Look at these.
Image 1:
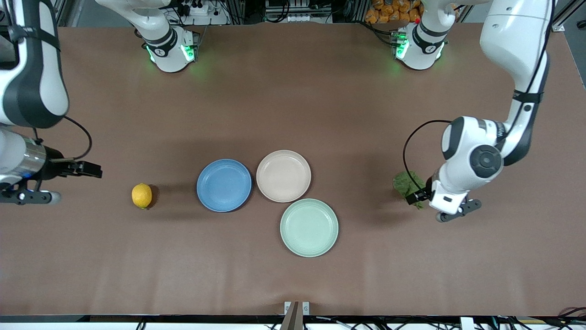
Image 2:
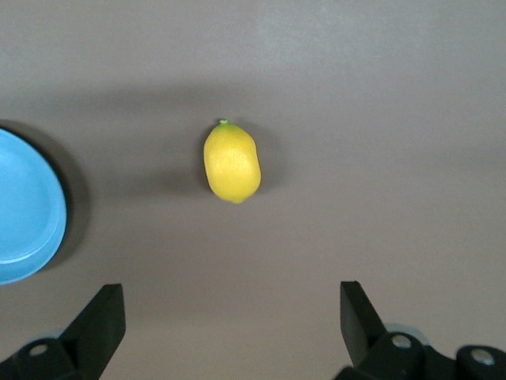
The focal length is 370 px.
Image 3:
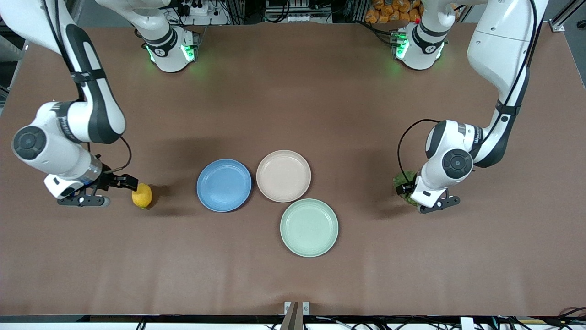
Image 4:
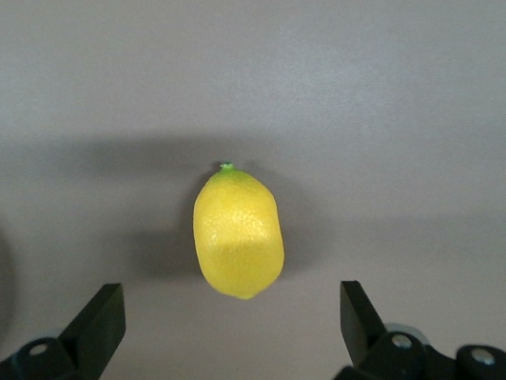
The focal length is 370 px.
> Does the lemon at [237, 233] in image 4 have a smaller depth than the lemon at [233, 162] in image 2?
Yes
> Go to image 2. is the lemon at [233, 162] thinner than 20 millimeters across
No
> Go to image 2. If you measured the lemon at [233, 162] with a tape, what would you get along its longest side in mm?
Approx. 94 millimeters
